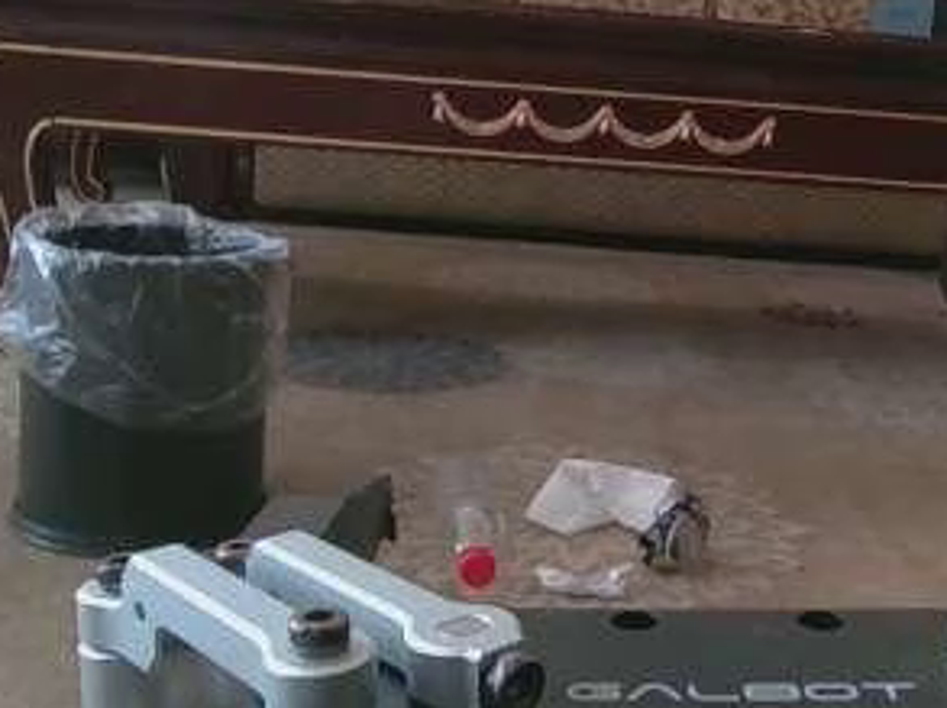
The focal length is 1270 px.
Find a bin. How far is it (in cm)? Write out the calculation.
Pixel: (137, 373)
Opposite edges: (21, 379), (276, 379)
Apparent span = 276 - 21 = 255 px
Real span: about 21.1 cm
Distance = focal length * real span / apparent span = 1270 * 21.1 / 255 = 105.1 cm
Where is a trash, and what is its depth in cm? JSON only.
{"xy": [596, 493], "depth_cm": 122.6}
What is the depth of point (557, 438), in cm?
149.2
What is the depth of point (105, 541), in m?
1.062
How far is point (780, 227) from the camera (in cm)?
289.1
